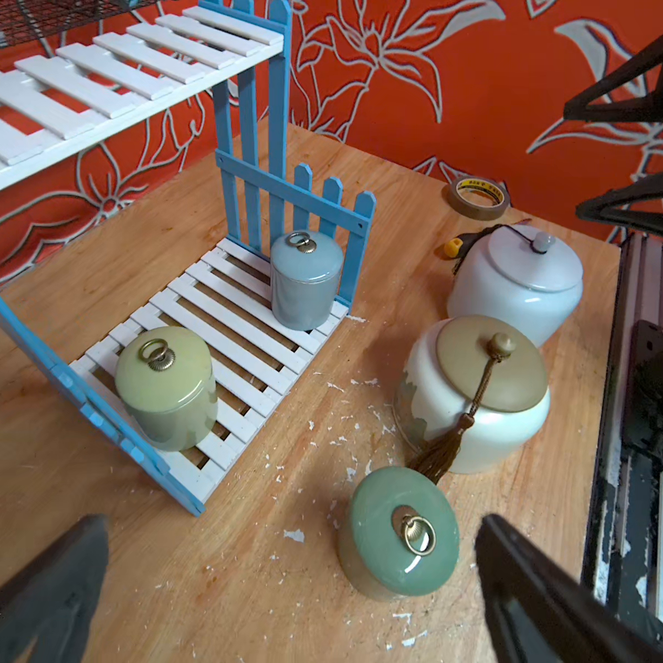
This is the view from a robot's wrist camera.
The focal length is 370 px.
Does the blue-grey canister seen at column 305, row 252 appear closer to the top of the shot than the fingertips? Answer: Yes.
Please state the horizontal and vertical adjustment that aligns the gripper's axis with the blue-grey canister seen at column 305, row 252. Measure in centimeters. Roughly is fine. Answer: Move 2 cm to the right and 3 cm down.
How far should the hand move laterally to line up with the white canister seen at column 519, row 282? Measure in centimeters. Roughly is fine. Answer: It comes to 24 cm to the right.
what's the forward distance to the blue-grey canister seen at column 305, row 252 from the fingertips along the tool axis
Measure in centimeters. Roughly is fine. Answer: The blue-grey canister seen at column 305, row 252: 32 cm.
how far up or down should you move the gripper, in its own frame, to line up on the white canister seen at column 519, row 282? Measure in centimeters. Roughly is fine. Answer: The up/down offset of the white canister seen at column 519, row 282 from the tool axis, in the gripper's frame, is 5 cm down.
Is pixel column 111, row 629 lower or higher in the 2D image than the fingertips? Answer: In the 2D image, pixel column 111, row 629 appears lower than the fingertips.
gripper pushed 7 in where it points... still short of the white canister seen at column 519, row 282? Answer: yes
